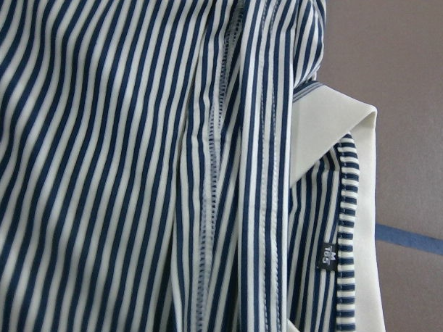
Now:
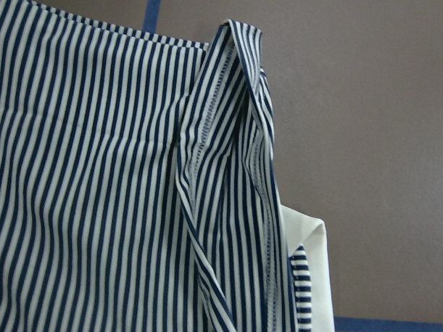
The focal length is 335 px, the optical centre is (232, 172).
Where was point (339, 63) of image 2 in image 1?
out of view
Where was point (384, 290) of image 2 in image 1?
[426, 206]
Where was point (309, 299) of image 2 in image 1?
[357, 192]
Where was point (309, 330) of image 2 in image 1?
[355, 226]
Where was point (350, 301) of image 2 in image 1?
[392, 212]
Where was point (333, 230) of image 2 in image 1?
[378, 134]
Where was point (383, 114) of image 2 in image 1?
[432, 31]
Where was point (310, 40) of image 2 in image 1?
out of view
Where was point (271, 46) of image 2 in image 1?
out of view
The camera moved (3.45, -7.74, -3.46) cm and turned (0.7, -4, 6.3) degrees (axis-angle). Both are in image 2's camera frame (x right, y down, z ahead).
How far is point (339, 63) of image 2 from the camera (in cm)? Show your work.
Same point in image 1: out of view, so can't triangulate
Depth ~ 29.6 cm
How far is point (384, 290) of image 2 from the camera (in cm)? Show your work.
Same point in image 1: (426, 206)
Lens distortion: small
Without the rotation = (426, 206) rotated by (-0.7, 4, -6.3) degrees = (462, 188)
Shift in y = 188 - 290 = -102 px
Pixels from centre = 188 - 172 = 16 px
Depth = (focal length * move down - pixels from centre * move ahead) / shift = (335 * (-7.74) - 16 * (-3.46)) / (-102) = (-2592.9 - (-55.36)) / (-102) = -2537.54 / (-102) = 24.9 cm
